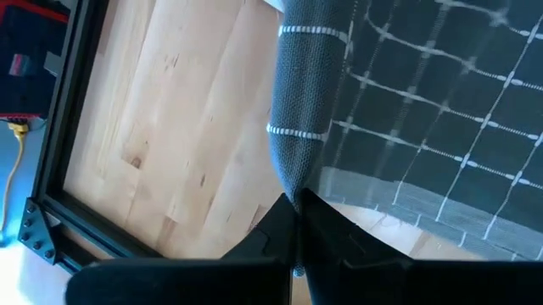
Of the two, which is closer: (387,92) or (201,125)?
(387,92)

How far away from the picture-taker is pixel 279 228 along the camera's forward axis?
0.072m

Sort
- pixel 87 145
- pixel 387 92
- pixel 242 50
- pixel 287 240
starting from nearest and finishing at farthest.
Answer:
pixel 287 240
pixel 387 92
pixel 242 50
pixel 87 145

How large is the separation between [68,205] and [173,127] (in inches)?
6.91

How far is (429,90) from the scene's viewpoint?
0.653 ft

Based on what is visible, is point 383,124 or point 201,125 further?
point 201,125

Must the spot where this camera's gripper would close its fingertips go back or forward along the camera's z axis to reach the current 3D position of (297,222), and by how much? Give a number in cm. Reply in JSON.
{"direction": "back", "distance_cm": 2.8}

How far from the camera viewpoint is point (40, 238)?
0.327 meters

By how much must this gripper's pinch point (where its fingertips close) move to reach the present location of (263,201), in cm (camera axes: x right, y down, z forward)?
(-2.0, 2.4, 14.9)

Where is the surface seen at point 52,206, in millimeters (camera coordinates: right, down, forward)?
(-264, 60, 324)

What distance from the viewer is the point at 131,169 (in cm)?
29.9

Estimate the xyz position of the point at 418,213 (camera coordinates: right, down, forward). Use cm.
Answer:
(11.6, 4.6, 21.9)

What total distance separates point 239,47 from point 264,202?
0.472ft

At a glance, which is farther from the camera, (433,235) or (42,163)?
(42,163)

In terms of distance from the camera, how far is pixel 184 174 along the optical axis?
11.04 inches

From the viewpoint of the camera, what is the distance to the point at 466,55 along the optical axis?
190 millimetres

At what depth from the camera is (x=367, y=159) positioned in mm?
217

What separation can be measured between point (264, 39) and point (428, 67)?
13.2cm

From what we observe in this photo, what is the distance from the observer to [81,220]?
319mm

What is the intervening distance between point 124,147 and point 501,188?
0.346 m

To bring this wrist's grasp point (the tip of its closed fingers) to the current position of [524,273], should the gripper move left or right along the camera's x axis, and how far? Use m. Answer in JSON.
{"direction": "right", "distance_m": 0.022}

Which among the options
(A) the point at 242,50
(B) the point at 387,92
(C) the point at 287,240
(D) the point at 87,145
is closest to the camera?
(C) the point at 287,240

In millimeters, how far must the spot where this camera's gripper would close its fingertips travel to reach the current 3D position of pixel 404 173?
141

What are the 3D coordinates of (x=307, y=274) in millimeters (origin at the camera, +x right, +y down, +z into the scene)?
(11, 38, 88)

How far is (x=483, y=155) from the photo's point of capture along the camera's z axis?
19.9 cm

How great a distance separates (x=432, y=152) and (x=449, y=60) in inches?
2.65

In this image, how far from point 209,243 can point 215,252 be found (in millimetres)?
11
